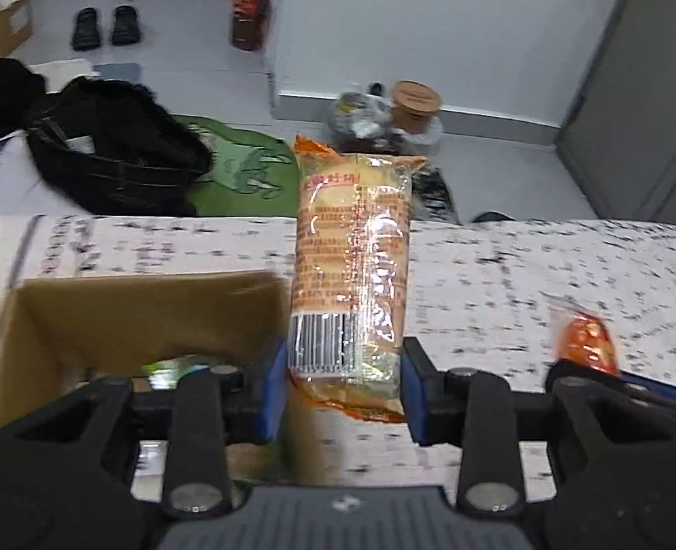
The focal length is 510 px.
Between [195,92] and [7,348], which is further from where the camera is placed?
[195,92]

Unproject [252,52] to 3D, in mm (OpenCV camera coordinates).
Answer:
(-288, -735, 1556)

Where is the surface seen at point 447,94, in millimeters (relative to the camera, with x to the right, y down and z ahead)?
(318, -518, 1379)

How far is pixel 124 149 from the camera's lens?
888mm

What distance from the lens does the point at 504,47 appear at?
4.150 feet

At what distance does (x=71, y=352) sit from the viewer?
0.274 meters

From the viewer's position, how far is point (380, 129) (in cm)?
120.5

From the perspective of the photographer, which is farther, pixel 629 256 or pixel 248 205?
pixel 248 205

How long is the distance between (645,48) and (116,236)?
1358mm

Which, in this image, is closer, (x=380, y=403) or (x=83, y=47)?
(x=380, y=403)

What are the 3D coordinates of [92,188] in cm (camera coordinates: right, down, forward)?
(-44.2, -14.7, 82.6)

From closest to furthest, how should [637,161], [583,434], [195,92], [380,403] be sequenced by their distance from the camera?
[583,434] → [380,403] → [637,161] → [195,92]

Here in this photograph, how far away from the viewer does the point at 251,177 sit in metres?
1.144

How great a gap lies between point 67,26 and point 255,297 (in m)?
1.856

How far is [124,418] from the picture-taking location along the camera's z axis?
0.086m

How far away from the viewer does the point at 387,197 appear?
0.158 m

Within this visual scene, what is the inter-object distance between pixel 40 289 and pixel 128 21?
159.9cm

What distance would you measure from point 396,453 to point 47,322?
0.225 m

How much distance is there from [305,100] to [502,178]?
0.593 metres

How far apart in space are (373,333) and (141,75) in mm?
1503

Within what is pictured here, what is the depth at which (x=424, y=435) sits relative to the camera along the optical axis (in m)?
0.103

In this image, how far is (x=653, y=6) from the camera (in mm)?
1024

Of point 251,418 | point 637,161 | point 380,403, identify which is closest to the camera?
point 251,418
